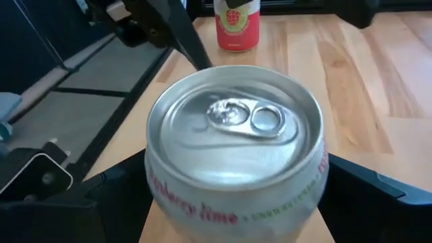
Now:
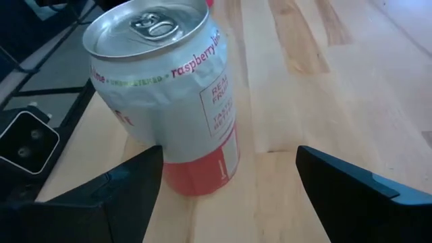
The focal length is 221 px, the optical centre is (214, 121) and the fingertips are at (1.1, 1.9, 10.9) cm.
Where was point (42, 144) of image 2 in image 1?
[53, 189]
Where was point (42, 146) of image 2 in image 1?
[52, 191]
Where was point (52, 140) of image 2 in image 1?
[65, 183]
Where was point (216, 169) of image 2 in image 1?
out of view
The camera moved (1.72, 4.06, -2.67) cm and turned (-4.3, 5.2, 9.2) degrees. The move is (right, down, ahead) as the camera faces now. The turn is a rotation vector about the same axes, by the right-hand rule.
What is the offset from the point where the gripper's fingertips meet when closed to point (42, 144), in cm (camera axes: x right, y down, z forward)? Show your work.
Match in image 1: (53, 189)
Lens distortion: small
Corrected for the turn = (53, 189) rotated by (4.3, -5.2, -9.2) degrees = (37, 203)
Disparity in y = 203 - 144 = 59 px
Pixels from centre = 203 - 121 = 82 px
Depth = (focal length * move down - pixels from centre * move ahead) / disparity = (221 * 4.06 - 82 * (-2.67)) / 59 = (897.26 - (-218.94)) / 59 = 1116.2 / 59 = 18.9 cm
Right of the camera ≈ -14.9 cm
Down from the camera ≈ 2.0 cm
Offset = (right, down, depth) - fingertips = (-14.9, 2.0, 18.9) - (1.1, 1.9, 10.9) = (-16.0, 0.1, 8.0) cm
Is that point where the fingertips would close? no
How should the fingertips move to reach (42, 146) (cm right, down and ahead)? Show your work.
Match in image 1: (52, 191)
Lens distortion: small
Corrected for the turn = (52, 191) rotated by (4.3, -5.2, -9.2) degrees = (37, 205)
Disparity in y = 205 - 146 = 59 px
Pixels from centre = 205 - 121 = 84 px
Depth = (focal length * move down - pixels from centre * move ahead) / disparity = (221 * 4.06 - 84 * (-2.67)) / 59 = (897.26 - (-224.28)) / 59 = 1121.54 / 59 = 19.0 cm
Right of the camera ≈ -15.0 cm
Down from the camera ≈ 2.2 cm
Offset = (right, down, depth) - fingertips = (-15.0, 2.2, 19.0) - (1.1, 1.9, 10.9) = (-16.1, 0.3, 8.1) cm
Is that point where the fingertips would close? no
